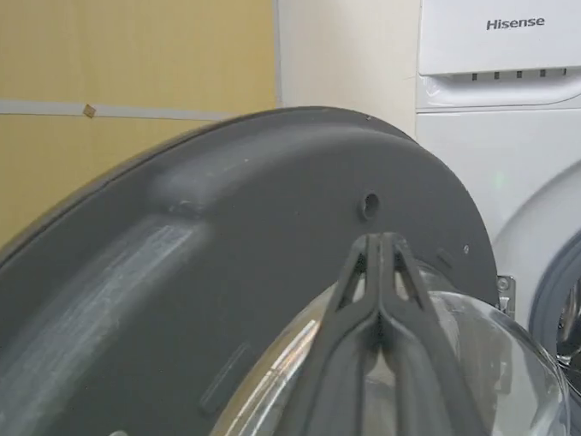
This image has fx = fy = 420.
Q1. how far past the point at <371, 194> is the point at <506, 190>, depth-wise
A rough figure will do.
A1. 168 millimetres

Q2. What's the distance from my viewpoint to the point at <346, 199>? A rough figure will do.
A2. 214 millimetres

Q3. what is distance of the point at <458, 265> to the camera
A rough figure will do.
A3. 296 millimetres

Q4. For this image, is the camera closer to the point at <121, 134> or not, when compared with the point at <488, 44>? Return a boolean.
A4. false

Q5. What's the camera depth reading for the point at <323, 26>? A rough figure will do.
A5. 1064 millimetres

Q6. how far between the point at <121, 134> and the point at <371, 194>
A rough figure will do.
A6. 685 millimetres

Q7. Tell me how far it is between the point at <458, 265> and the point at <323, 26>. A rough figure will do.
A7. 927 millimetres

